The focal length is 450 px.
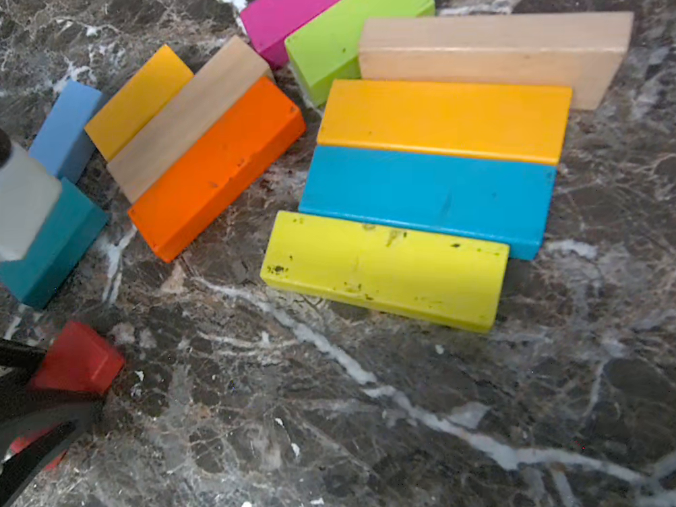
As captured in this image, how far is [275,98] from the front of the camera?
21.7 cm

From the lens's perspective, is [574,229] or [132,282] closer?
[574,229]

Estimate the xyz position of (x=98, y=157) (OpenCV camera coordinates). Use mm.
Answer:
(-135, -51, 245)

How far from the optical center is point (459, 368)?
177 millimetres

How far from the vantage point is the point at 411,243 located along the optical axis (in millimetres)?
181

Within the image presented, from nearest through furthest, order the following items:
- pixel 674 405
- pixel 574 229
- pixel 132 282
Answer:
pixel 674 405, pixel 574 229, pixel 132 282

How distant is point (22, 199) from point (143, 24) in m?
0.198

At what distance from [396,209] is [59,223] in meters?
0.165

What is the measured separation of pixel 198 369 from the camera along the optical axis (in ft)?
0.630

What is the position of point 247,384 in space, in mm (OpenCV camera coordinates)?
(-39, 52, 186)

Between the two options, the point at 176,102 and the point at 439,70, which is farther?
the point at 176,102

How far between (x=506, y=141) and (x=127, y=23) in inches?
8.87

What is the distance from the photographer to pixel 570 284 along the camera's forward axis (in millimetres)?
182

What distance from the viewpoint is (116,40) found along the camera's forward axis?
272 millimetres

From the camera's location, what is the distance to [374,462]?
0.553 feet

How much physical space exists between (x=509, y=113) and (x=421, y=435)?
0.382 feet

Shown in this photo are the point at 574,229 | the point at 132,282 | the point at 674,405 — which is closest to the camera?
the point at 674,405

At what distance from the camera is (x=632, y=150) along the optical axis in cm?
19.6

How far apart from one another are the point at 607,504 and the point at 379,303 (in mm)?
94

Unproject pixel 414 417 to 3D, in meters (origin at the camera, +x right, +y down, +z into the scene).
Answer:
(0.027, 0.058, 0.173)

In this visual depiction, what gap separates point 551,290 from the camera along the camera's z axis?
182 mm

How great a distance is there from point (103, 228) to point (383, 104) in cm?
15.0
